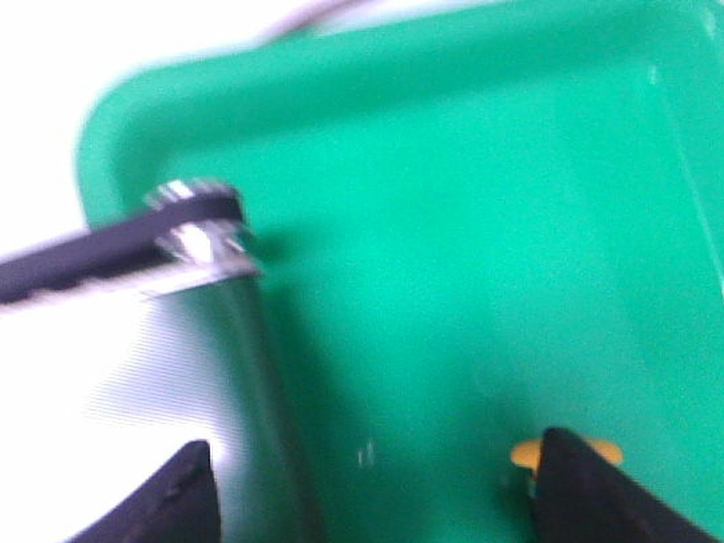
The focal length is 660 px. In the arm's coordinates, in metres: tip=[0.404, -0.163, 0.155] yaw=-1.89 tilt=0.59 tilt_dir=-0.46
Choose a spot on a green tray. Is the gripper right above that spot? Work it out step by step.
Green tray: at (527, 214)
Spot straight below the gripper: (355, 469)
Gap right in the image ≈ 0.073 m
Gap up in the image ≈ 0.101 m
Image right, in the arm's axes = (cos(yaw), sin(yaw)) = (cos(-1.89), sin(-1.89)) = (-0.314, -0.949)
Image up, in the arm's axes = (-sin(yaw), cos(yaw)) = (0.949, -0.314)
Move = gap right × image right + gap up × image up = 0.073 × (-0.314, -0.949) + 0.101 × (0.949, -0.314) = (0.073, -0.101) m
Target = tip + move = (0.404, -0.163) + (0.073, -0.101) = (0.477, -0.264) m
Length of the move = √(0.073² + (-0.101)²) = 0.125 m
Lined up (within 0.02 m)? 0.125 ≥ 0.02, so no
